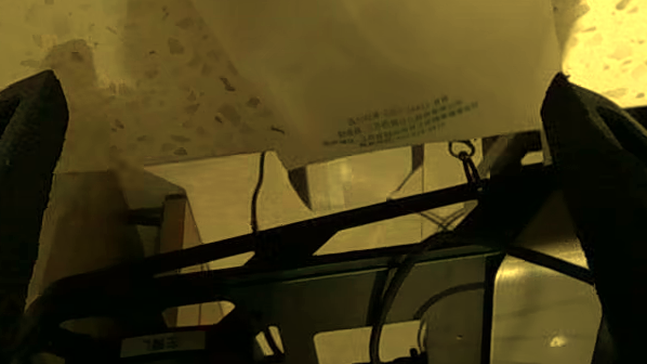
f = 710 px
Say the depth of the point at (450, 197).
0.332 meters, roughly.
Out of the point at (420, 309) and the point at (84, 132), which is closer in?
The point at (84, 132) is nearer the lens.
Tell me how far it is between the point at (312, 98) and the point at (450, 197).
About 0.210 meters apart.
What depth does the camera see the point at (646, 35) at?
0.154 meters from the camera.
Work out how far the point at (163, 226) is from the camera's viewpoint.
Close to 1.325 meters.
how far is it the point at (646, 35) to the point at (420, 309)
Somewhere around 0.201 meters.
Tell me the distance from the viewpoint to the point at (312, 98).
Looks like 0.132 meters.
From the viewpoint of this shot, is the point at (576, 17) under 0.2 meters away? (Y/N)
Y
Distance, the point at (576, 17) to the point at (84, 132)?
It comes to 0.110 meters.
